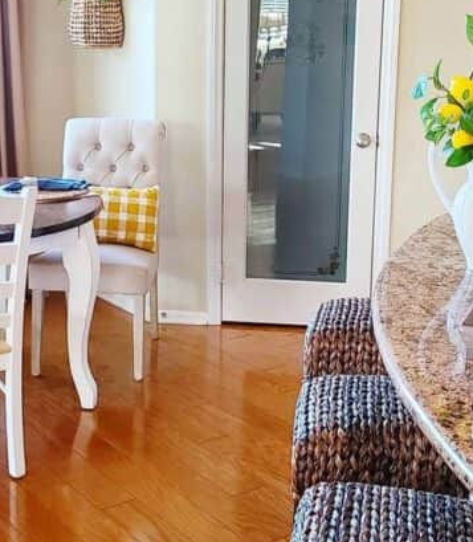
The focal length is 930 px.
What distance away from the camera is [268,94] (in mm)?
4423

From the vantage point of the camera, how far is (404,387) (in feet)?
4.80

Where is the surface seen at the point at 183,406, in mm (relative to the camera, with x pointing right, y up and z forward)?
(-212, -538, 3731)

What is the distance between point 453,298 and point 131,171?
2651mm

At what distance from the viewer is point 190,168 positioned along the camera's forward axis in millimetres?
4547

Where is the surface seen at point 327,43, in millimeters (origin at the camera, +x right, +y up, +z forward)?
(424, 1061, 4324)

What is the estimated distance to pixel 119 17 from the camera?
459 centimetres

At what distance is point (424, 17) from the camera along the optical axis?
4.20 meters

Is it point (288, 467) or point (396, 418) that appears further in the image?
point (288, 467)

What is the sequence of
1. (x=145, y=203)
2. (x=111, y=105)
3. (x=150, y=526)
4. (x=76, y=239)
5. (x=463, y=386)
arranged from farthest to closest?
(x=111, y=105), (x=145, y=203), (x=76, y=239), (x=150, y=526), (x=463, y=386)

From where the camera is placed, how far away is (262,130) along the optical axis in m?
4.47

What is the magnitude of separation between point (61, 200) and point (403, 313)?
76.4 inches

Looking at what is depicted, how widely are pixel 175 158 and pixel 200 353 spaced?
0.97 metres

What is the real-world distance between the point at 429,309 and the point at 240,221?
276 centimetres

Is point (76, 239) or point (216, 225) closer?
point (76, 239)

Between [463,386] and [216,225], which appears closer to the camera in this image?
[463,386]

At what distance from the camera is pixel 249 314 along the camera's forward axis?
4679 millimetres

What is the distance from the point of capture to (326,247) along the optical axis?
15.0 feet

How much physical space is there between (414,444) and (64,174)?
3094mm

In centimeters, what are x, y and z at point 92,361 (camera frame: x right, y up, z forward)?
(-65, -41, 420)

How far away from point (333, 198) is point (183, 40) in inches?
40.9

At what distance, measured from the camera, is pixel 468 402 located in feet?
4.60

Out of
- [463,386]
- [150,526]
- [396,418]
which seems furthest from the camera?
[150,526]
